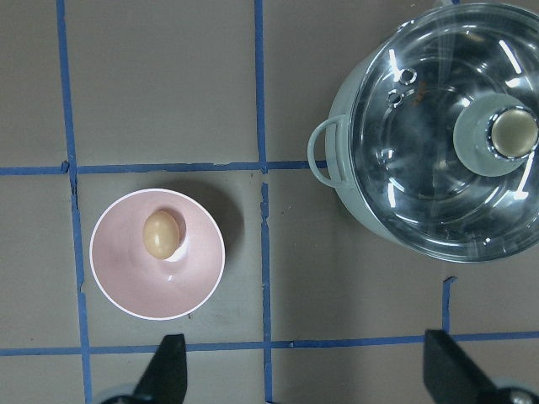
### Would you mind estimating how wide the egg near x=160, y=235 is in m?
0.042 meters wide.

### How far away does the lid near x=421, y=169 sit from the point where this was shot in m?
Close to 0.456 meters.

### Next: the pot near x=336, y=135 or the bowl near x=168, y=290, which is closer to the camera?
The pot is in front.

